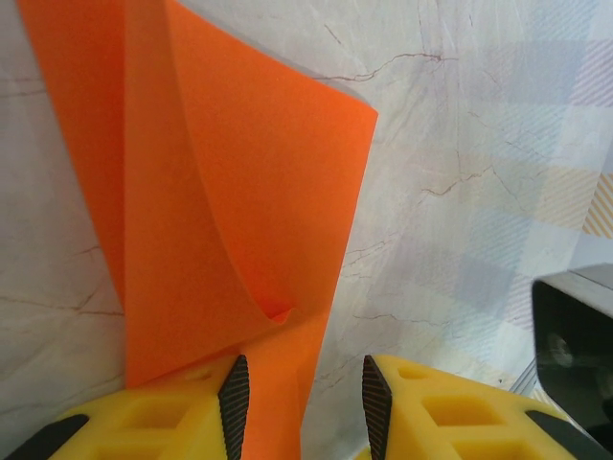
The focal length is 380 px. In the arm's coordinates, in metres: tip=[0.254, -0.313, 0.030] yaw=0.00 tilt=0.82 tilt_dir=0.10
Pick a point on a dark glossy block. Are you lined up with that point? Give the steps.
Dark glossy block: at (575, 335)
Spot straight below the gripper: (274, 353)
Gap right in the image ≈ 0.059 m
Gap up in the image ≈ 0.002 m
Image right, in the arm's axes = (cos(yaw), sin(yaw)) = (cos(0.00), sin(0.00)) = (1.000, 0.000)
Image up, in the arm's axes = (-sin(yaw), cos(yaw)) = (0.000, 1.000)
Move = gap right × image right + gap up × image up = 0.059 × (1.000, 0.000) + 0.002 × (0.000, 1.000) = (0.059, 0.002) m
New position = tip + move = (0.254, -0.313) + (0.059, 0.002) = (0.313, -0.311) m
Length of the move = √(0.059² + 0.002²) = 0.059 m
Lined up (within 0.02 m)? 0.059 ≥ 0.02, so no
